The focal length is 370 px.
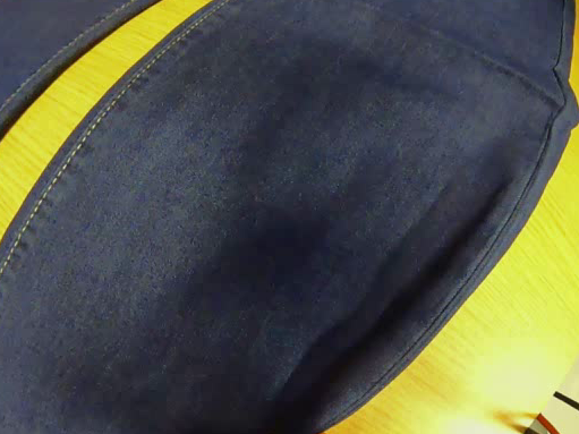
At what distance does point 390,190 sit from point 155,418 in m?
0.139

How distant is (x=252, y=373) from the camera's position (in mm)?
122

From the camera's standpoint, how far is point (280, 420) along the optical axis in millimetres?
118

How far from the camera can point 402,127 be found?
5.88 inches

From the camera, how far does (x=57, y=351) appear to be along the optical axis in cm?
11.6

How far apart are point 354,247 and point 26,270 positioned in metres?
0.137

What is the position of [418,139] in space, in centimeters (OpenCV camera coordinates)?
(5.5, -4.0, 14.9)

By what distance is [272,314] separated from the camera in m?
0.128

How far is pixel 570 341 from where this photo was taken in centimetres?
13.9

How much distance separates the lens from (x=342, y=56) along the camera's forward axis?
15.7 centimetres

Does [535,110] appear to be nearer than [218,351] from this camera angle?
No

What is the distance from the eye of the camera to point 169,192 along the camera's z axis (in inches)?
5.34

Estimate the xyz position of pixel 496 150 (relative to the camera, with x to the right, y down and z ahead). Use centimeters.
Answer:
(9.7, -4.1, 15.1)

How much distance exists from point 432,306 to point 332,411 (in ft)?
0.201

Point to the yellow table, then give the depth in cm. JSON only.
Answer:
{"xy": [520, 283], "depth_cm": 14.2}

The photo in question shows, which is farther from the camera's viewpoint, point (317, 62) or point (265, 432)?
point (317, 62)

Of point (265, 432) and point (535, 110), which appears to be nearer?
point (265, 432)

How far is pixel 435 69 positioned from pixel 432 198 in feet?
0.262
